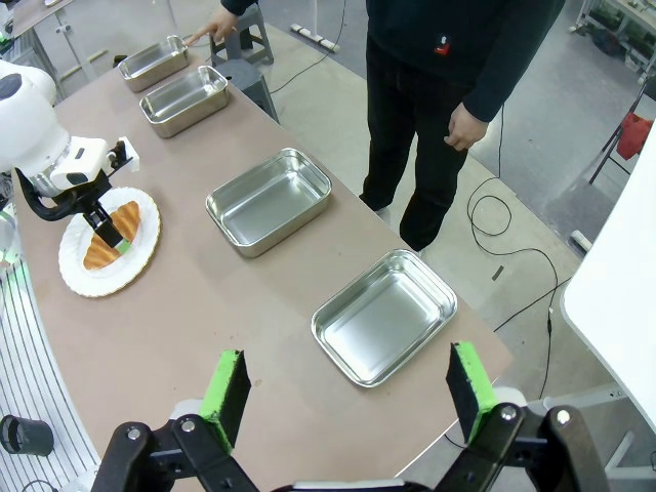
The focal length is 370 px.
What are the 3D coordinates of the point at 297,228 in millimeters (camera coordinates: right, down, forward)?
(-50, -41, 594)

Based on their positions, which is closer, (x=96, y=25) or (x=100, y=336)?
(x=100, y=336)

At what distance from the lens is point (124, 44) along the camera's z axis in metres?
2.46

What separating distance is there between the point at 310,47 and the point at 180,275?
7.673ft

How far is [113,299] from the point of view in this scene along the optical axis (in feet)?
1.81

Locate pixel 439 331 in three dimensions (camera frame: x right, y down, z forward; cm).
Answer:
(16.3, 11.6, 52.3)

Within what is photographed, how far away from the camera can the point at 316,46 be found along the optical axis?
2369 mm

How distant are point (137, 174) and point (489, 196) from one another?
1.60m

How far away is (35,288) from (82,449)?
0.34 meters

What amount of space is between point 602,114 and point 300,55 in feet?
7.40

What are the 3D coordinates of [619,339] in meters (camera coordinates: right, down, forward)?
(0.519, 0.154, 0.503)

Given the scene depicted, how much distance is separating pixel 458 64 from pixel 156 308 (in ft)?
2.48

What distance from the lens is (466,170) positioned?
5.944 ft

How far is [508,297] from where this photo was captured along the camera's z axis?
1483 mm

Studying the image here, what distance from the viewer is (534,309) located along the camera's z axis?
1.45 meters

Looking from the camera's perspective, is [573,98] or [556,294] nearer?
[556,294]

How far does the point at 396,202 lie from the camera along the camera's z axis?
5.615 feet

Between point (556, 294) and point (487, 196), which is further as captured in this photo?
point (487, 196)

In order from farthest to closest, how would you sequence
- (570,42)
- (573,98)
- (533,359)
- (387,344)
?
(570,42) → (573,98) → (533,359) → (387,344)

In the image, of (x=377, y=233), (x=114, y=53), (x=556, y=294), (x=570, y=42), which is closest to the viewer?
(x=377, y=233)

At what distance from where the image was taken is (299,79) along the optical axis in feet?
7.18

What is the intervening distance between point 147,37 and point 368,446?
3323mm

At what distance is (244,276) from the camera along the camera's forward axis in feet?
1.87
